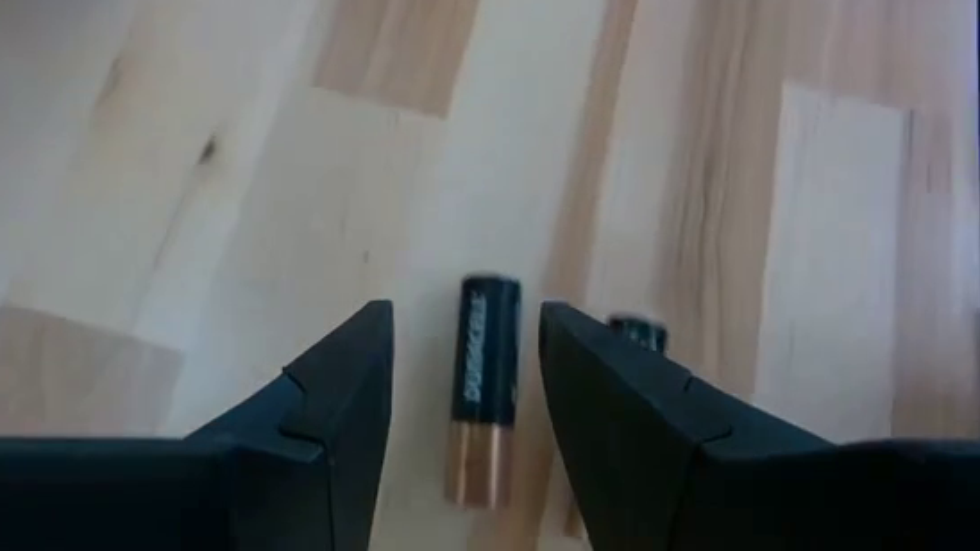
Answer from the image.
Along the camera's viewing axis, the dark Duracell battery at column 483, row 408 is 12.0 centimeters out.
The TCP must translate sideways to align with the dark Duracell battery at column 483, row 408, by 0.4 centimeters right.
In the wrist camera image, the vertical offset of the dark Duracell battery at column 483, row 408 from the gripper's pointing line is 2.0 centimeters down.
